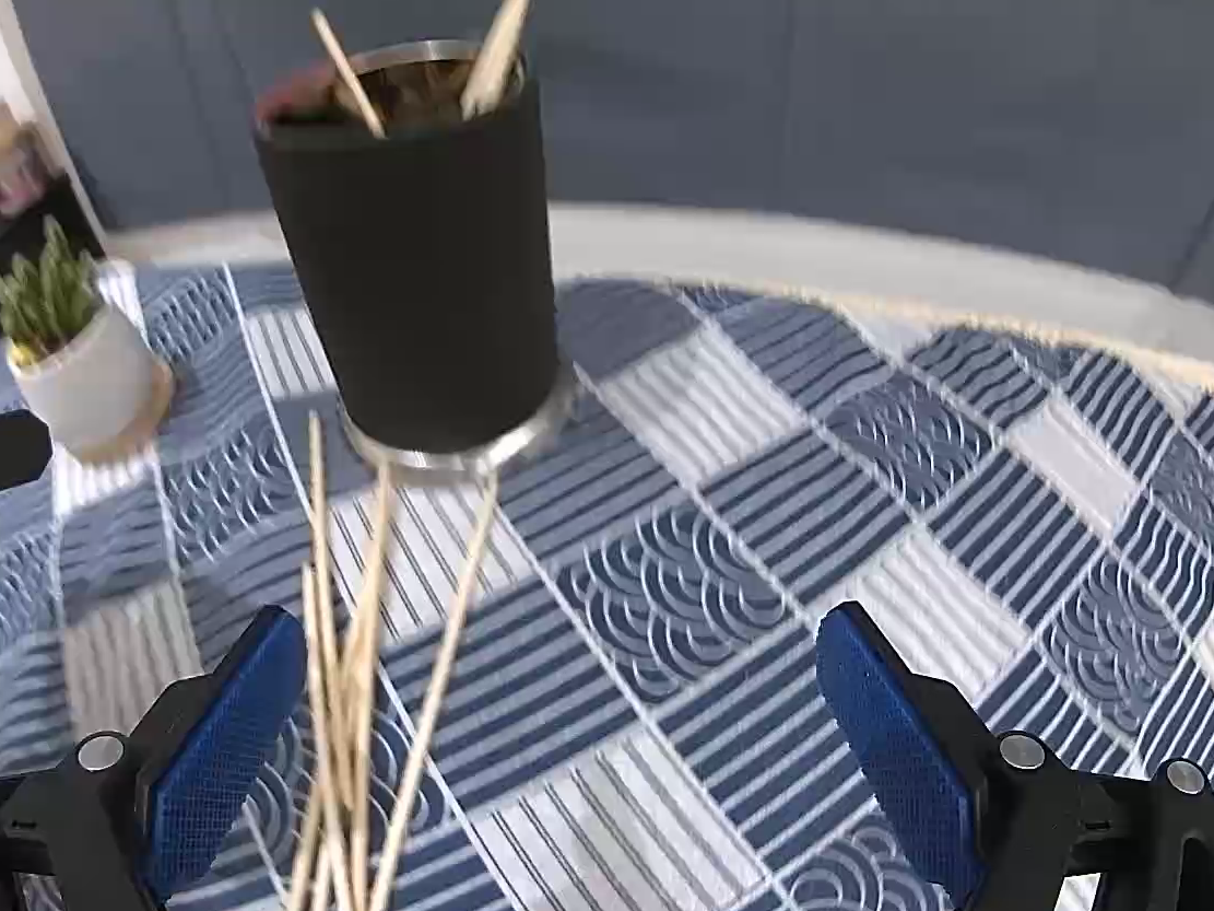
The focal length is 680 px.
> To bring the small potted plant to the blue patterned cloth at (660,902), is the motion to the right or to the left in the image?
Right.
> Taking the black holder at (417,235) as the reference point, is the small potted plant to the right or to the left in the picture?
Left.
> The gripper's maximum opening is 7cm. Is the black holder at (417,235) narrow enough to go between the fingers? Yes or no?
No.
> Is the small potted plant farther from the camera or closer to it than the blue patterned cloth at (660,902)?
Farther.
